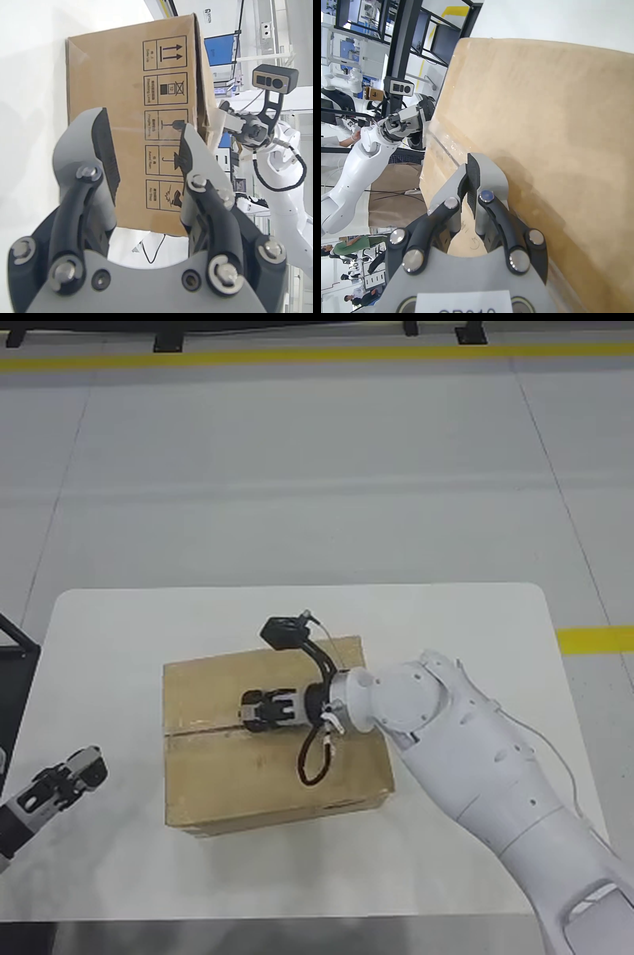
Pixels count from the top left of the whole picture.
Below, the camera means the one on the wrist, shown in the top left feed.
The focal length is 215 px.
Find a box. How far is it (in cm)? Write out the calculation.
Pixel: (133, 108)
Endpoints: (126, 26), (166, 233)
Size in pixels = sqrt((166 - 126)^2 + (233 - 26)^2) = 211 px
True size ≈ 23.2 cm
Distance from the camera = focal length * true size / size in pixels = 215 * 23.2 / 211 = 23.6 cm
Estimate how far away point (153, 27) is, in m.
0.225
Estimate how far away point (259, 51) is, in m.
6.561
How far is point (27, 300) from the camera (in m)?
0.058
